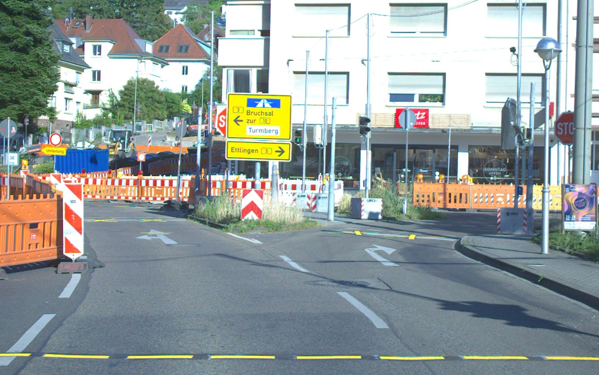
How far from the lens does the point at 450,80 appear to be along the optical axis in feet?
160

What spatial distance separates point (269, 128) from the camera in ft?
95.6

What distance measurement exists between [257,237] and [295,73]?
2566cm

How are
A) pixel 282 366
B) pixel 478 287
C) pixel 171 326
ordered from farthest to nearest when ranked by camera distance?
pixel 478 287 → pixel 171 326 → pixel 282 366

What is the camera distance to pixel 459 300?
520 inches

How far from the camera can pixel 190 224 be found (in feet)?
96.2

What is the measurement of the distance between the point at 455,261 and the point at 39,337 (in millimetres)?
10841

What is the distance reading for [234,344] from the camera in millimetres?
9751

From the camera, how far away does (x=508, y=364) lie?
8.98 meters

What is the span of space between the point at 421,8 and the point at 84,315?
1544 inches

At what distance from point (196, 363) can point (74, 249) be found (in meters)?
8.06

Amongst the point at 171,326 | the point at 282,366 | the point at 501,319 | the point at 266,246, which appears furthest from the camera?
the point at 266,246

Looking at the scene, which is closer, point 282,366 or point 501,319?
point 282,366

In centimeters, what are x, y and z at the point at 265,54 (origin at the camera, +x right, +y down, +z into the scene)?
(-153, -596, 5056)

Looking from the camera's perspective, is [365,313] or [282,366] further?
[365,313]

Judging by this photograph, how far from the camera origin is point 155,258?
1888cm

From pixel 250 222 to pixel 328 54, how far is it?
23.9 metres

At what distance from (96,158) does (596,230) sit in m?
40.0

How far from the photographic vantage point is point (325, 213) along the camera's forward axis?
1395 inches

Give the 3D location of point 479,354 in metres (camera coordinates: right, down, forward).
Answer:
(1.49, 1.38, 9.30)

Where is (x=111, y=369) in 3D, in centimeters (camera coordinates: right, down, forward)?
(-143, 138, 855)

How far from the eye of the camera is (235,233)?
25588 millimetres

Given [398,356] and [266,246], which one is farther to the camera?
[266,246]
